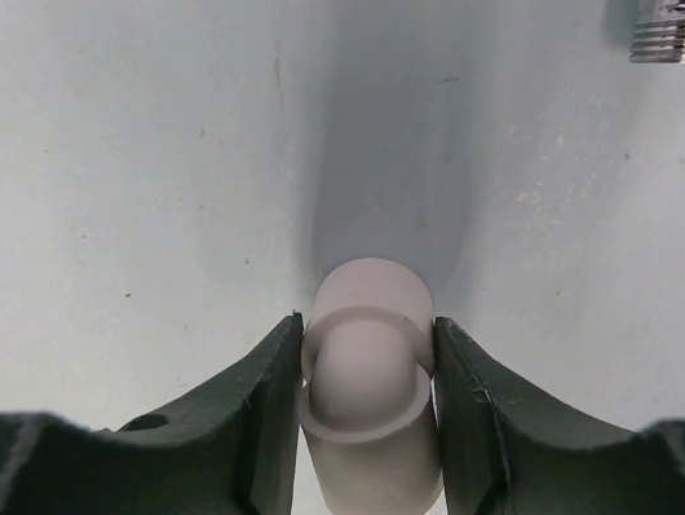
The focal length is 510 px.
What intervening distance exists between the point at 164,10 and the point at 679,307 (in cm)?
17.1

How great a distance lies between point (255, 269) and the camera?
0.165 meters

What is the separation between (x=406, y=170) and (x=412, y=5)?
0.138 ft

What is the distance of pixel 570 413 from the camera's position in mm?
78

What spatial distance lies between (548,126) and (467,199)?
2.9cm

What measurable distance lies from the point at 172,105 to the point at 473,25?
0.281 ft

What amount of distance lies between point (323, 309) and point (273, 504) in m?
0.052

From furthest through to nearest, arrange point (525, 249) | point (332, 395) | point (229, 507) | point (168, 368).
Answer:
point (168, 368) > point (525, 249) > point (332, 395) > point (229, 507)

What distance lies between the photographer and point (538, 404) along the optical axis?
0.082m

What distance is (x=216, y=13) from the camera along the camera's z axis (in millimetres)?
136

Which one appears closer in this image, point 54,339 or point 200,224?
point 200,224

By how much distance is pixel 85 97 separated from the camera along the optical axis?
15.1cm

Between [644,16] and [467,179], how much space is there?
0.056 m

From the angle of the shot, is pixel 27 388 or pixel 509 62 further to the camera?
pixel 27 388

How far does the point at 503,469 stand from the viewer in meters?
0.069

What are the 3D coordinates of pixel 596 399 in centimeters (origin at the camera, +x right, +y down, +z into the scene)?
(8.7, 4.8, 16.5)

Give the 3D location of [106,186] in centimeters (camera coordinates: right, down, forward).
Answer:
(-7.3, -2.2, 16.2)

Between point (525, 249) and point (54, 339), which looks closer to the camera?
point (525, 249)

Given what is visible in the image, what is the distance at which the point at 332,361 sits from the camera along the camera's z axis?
0.125 m

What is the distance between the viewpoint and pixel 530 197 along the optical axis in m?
0.141

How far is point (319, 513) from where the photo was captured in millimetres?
208

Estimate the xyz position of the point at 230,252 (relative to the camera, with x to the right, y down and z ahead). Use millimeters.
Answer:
(-35, -1, 164)

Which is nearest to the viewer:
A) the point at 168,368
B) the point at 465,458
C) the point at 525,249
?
the point at 465,458
